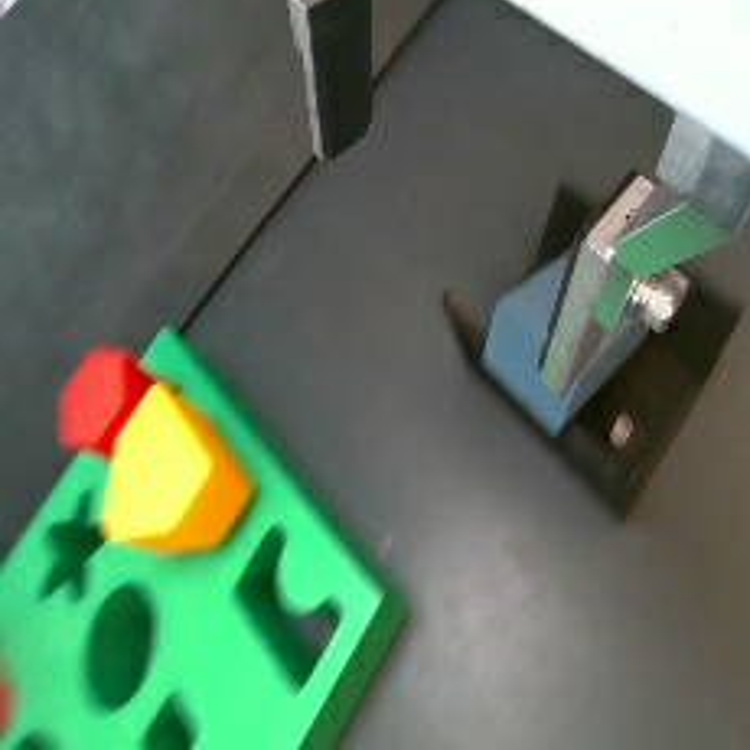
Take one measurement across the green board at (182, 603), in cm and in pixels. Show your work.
Actual span ≈ 23.9 cm
Edge pixels: (44, 510), (346, 715)
Apparent span = √((346 - 44)² + (715 - 510)²) = 365 px
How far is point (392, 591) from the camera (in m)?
0.300
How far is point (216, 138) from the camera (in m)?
0.422
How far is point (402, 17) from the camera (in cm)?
45.6
